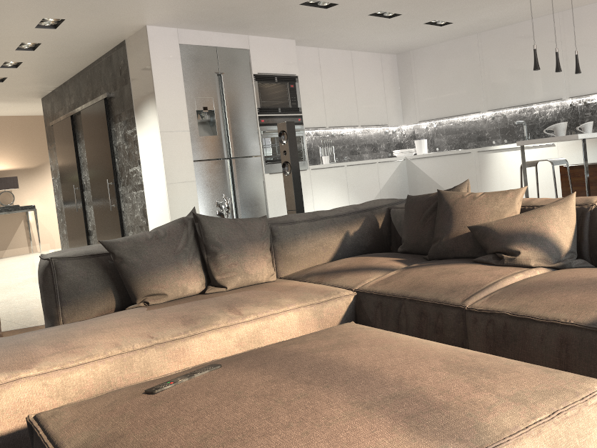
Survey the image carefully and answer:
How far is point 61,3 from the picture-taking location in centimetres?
526

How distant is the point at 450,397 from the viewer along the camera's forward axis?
1.33 metres

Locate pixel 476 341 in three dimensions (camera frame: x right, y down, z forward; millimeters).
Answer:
(621, 412, 2160)

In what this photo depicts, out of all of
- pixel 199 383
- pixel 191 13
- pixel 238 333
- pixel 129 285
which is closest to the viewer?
pixel 199 383

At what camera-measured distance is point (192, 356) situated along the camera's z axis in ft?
7.82

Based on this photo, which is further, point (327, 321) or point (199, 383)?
point (327, 321)

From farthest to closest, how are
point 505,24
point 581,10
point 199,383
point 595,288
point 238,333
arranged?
point 505,24 > point 581,10 > point 238,333 > point 595,288 > point 199,383

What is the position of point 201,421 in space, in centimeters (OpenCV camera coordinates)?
(-20, 42, 137)

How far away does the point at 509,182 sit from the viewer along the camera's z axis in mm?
7553

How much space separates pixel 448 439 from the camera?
1.19 m

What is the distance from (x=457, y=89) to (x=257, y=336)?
6.66m

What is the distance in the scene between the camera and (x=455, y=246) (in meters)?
2.94

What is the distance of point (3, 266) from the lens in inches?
398

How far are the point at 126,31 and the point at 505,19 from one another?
14.2 feet

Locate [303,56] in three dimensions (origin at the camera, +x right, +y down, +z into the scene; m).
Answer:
(0.07, -2.10, 7.84)

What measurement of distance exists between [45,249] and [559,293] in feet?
37.9

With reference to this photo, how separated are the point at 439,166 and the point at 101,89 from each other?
434 centimetres

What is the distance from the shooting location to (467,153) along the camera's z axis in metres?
7.96

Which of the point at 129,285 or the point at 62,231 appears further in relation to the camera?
the point at 62,231

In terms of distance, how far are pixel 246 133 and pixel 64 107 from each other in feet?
11.4

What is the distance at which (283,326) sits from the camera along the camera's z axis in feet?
8.47

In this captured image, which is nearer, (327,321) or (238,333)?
(238,333)

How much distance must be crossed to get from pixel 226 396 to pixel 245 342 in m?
1.02
